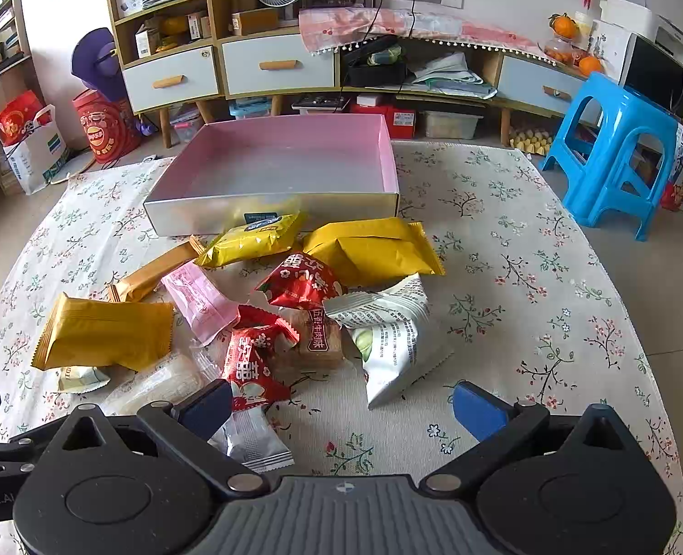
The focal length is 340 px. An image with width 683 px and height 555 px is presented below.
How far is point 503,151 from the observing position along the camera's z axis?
1.481 ft

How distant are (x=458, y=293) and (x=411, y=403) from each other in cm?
10.9

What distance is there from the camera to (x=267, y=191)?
371mm

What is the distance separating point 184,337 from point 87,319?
82mm

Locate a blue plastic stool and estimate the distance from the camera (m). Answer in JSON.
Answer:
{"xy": [619, 149], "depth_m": 0.669}

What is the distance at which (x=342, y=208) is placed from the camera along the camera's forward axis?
0.297 m

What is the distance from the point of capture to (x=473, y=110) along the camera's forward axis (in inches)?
41.48

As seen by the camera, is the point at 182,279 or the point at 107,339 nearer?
the point at 107,339

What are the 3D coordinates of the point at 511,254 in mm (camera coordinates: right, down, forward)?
(168, -25, 307)

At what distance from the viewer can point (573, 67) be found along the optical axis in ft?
2.919

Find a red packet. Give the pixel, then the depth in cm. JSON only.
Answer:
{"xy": [252, 368], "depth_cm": 19.6}

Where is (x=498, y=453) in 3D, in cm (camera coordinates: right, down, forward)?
(3.4, 3.7, 6.0)

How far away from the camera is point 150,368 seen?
0.211 meters

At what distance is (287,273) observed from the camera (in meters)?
0.215

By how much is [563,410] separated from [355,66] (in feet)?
3.525

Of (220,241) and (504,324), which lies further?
(220,241)

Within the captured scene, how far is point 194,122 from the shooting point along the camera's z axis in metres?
1.113

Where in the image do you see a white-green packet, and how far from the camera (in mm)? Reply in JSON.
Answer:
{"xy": [391, 340], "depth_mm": 203}

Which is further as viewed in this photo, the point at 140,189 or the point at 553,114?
the point at 553,114

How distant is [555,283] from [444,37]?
37.99 inches
